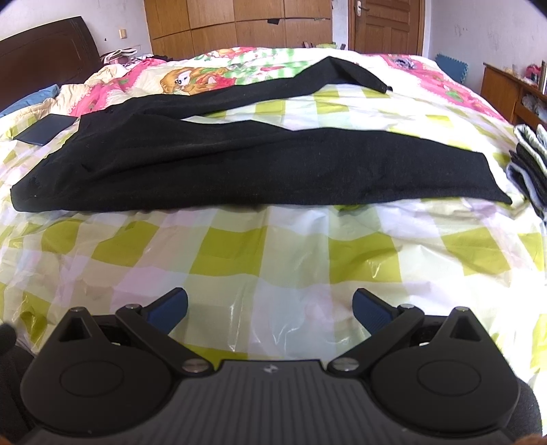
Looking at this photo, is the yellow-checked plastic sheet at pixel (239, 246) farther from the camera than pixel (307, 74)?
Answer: no
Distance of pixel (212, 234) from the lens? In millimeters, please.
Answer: about 211 mm
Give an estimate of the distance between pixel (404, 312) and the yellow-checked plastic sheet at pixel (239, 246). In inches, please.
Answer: about 5.5 in
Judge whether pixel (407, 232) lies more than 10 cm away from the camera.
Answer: yes
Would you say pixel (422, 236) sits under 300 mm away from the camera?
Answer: yes
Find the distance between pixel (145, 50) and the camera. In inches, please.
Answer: about 65.3 in
